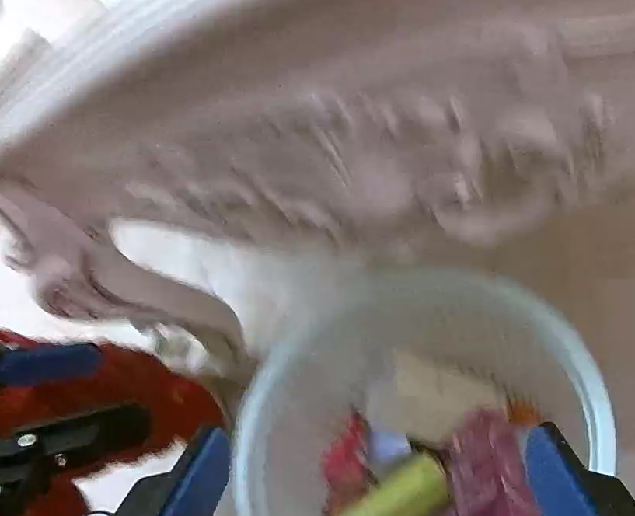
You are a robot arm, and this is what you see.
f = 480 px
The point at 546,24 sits 5.6 inches from the camera.
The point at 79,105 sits 7.5 inches from the camera.
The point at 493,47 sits 6.2 inches from the camera.
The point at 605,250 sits 18.9 inches from the camera.
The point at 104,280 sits 18.0 inches from the camera.
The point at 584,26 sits 5.5 inches from the camera.
